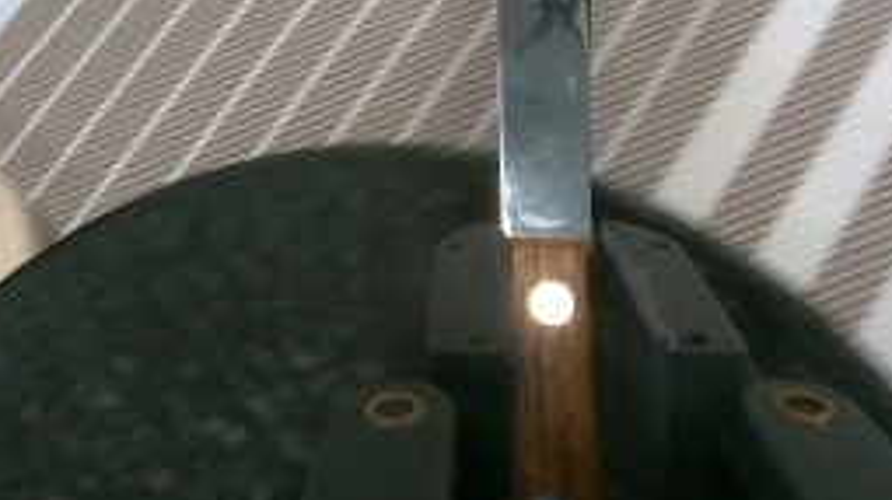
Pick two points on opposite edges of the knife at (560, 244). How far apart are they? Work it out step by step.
Physical span ≈ 1.1 cm
Edges: (505, 244), (592, 244)
Apparent span = 592 - 505 = 87 px
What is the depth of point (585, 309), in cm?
9.6
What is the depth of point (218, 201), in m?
0.137
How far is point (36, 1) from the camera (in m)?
0.181
